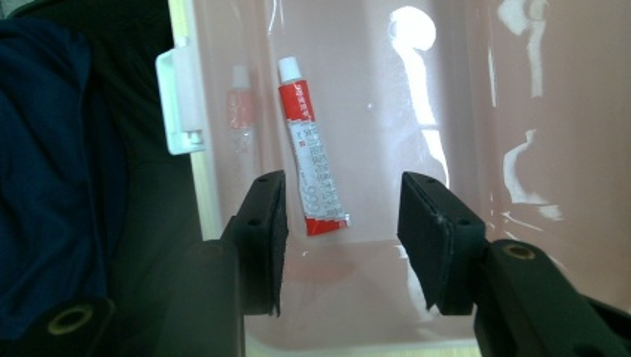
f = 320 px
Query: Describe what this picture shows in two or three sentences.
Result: A red and white tube with a white cap lies inside a pale pink plastic container that has a white latch on its left side. Two black gripper fingers reach in from the bottom of the picture. Dark fabric, some of it navy blue, is visible on the left.
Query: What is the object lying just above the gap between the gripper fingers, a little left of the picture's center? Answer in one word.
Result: Tube
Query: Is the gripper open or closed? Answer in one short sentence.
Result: The gripper is open.
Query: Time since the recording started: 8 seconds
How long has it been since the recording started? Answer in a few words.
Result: 8 seconds
Query: I'm trying to tell which is farther from the camera, the spot at pixel x=171, y=164 or the red-and-white tube located at x=311, y=174.
Result: spot at pixel x=171, y=164
